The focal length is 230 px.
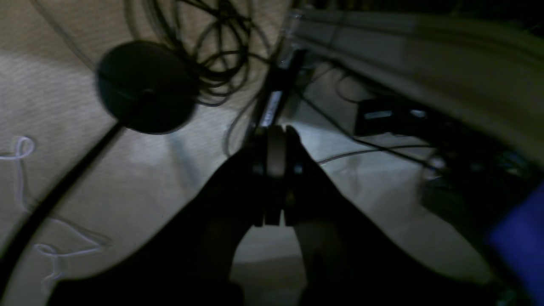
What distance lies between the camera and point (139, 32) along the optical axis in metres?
0.240

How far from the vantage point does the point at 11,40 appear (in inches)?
8.67

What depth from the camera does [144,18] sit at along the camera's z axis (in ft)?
0.771

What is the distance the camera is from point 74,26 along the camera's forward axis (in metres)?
0.226

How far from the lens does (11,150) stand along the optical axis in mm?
273

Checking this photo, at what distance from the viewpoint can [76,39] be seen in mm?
232

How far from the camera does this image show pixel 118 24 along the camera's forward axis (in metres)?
0.233

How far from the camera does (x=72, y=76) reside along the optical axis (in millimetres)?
248
